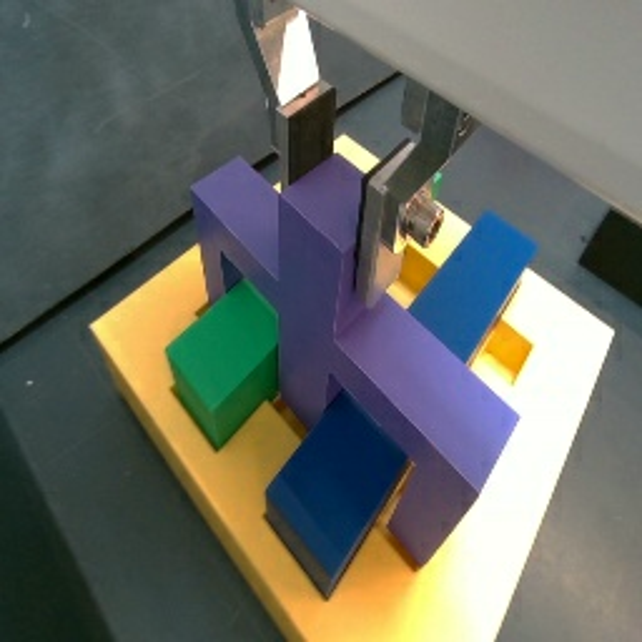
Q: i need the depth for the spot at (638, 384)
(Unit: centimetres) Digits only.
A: 29.8
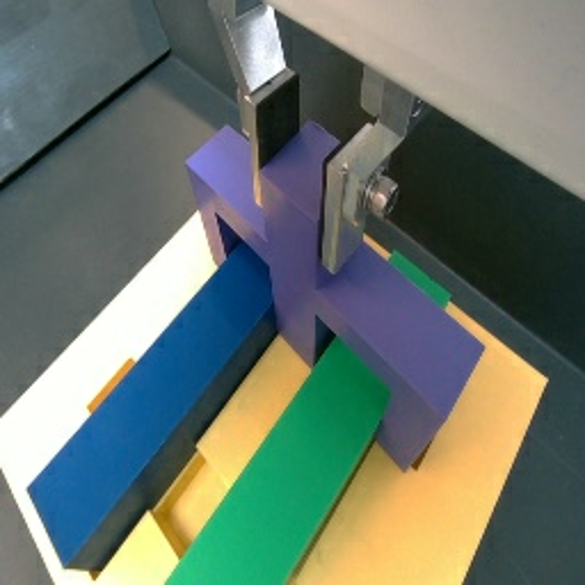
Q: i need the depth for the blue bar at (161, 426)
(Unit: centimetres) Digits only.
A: 17.4
